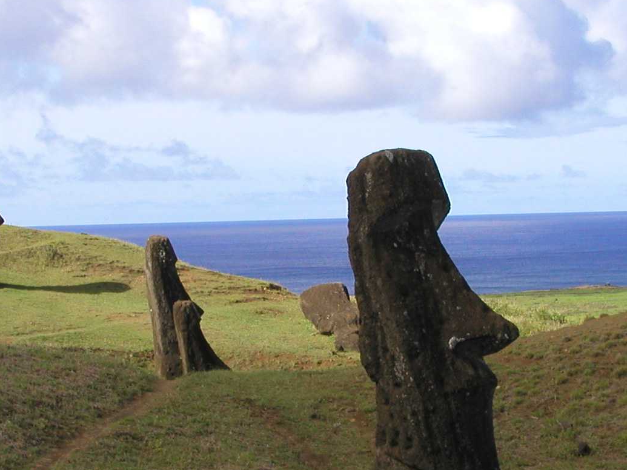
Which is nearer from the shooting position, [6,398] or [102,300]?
[6,398]

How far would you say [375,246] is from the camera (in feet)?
40.3

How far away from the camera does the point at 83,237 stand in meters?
48.4

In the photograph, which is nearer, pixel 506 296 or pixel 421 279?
pixel 421 279

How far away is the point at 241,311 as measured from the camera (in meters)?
36.6

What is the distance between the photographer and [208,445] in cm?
2000

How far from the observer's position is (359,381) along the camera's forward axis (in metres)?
24.4

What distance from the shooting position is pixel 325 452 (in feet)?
68.1

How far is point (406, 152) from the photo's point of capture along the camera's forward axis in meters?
12.5

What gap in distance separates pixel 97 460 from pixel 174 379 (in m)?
7.70

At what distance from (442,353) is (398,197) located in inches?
69.0

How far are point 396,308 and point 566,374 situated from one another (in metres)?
12.2

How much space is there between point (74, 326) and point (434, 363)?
74.5 feet

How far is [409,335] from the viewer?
11.9 metres

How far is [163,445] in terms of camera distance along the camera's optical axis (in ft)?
64.4

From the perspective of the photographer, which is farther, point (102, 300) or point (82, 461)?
point (102, 300)

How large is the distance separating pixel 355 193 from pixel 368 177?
0.26 meters

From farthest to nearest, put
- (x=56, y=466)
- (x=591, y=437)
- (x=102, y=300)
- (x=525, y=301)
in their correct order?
(x=525, y=301)
(x=102, y=300)
(x=591, y=437)
(x=56, y=466)

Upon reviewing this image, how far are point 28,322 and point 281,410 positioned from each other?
506 inches

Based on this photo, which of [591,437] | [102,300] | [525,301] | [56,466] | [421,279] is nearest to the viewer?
[421,279]

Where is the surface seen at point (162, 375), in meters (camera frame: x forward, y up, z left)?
(26.16, -3.27, 3.52)

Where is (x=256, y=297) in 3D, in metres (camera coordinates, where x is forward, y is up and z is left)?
(39.22, -2.18, 1.98)

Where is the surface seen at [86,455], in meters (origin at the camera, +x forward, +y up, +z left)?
(18.06, -3.58, 3.68)
